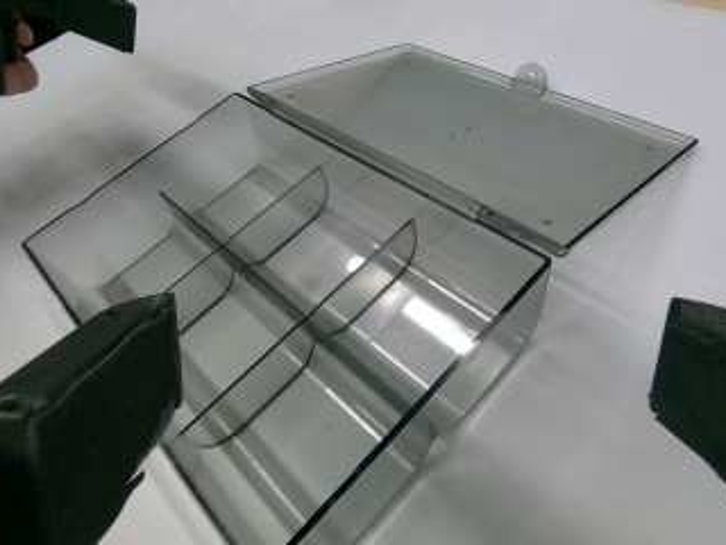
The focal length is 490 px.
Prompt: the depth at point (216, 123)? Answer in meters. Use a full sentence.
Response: The z-distance from the camera to point (216, 123) is 0.249 meters.

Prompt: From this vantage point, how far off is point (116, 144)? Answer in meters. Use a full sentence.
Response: Seen from the camera, point (116, 144) lies at a depth of 0.332 meters.

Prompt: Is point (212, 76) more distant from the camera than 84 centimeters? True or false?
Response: false

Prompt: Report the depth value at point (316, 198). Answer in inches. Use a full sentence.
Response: Measured from the camera, point (316, 198) is 9.5 inches away.

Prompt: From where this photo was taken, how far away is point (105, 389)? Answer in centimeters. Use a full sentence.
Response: The estimated depth of point (105, 389) from the camera is 6.3 centimeters.

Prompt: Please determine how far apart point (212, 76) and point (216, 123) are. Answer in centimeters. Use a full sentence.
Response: Between point (212, 76) and point (216, 123), the distance is 13.5 centimeters.

